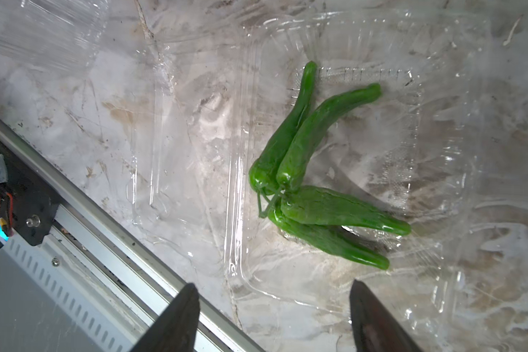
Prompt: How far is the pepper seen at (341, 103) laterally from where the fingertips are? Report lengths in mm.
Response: The lateral offset of the pepper seen at (341, 103) from the gripper fingertips is 48 millimetres right.

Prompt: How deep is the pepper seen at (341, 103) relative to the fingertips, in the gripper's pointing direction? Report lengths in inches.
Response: The forward distance from the fingertips along the gripper's axis to the pepper seen at (341, 103) is 4.6 inches.

